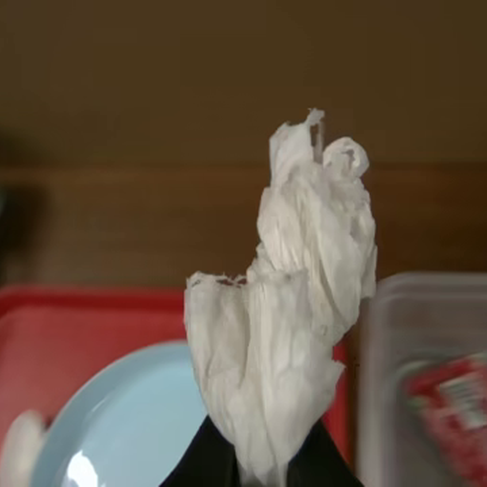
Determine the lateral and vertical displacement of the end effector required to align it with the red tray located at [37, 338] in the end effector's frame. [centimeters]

17.7 to the left, then 13.8 down

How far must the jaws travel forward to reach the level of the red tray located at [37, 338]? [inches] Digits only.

8.1

